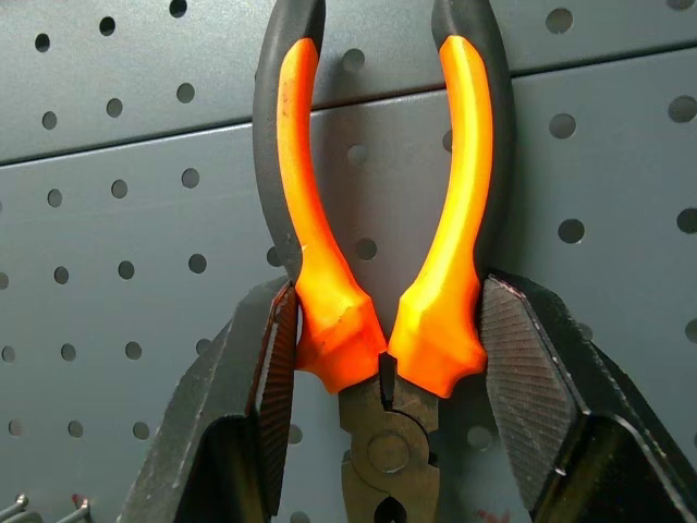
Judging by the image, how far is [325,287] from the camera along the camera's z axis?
3.57 inches

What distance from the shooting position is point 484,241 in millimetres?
90

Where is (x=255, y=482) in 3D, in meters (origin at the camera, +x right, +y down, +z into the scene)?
(-0.013, 0.034, 0.064)

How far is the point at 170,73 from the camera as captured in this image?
0.140 meters

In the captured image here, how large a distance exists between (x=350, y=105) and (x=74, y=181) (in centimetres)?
10.2

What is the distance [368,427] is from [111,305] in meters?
0.104

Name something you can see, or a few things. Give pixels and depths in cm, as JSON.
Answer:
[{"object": "pliers", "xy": [382, 360], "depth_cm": 9.1}]

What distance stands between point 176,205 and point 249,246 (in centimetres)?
3.0

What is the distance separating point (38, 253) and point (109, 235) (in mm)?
32

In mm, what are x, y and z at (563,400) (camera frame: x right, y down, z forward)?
(31, 20, 61)

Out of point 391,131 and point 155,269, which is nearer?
point 391,131

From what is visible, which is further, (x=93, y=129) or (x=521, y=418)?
(x=93, y=129)

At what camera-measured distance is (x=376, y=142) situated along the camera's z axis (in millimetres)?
123

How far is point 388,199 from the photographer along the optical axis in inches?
4.81

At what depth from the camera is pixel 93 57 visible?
0.147 meters

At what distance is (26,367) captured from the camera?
0.519 ft

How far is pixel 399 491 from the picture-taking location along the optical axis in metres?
0.091

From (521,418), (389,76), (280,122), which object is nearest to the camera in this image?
(521,418)
